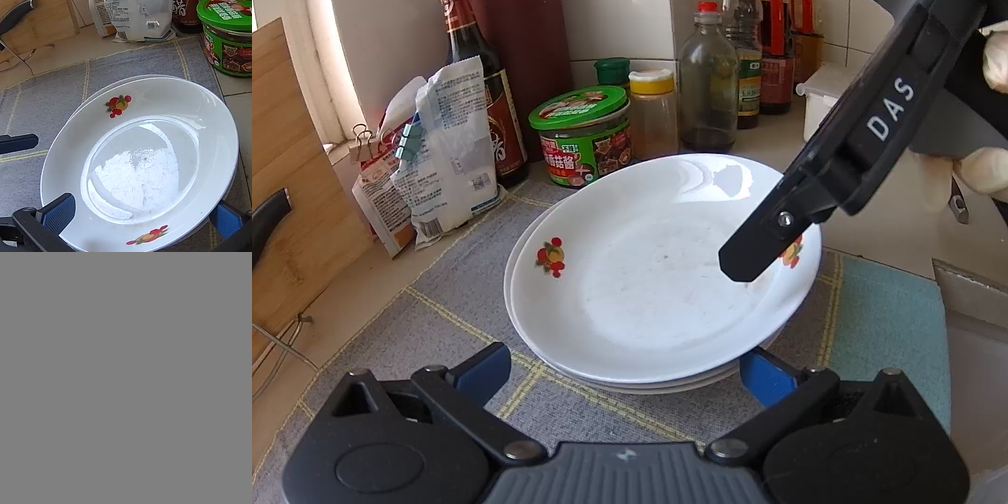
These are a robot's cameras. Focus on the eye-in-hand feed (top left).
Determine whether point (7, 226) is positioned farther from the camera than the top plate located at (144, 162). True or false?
False

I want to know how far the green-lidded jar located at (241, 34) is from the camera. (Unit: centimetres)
Approx. 19.9 cm

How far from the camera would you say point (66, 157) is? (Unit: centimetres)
Approx. 20.2 cm

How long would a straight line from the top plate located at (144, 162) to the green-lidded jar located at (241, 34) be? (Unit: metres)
Approx. 0.165 m

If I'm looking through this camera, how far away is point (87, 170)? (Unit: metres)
Approx. 0.197 m

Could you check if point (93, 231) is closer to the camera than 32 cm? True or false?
True

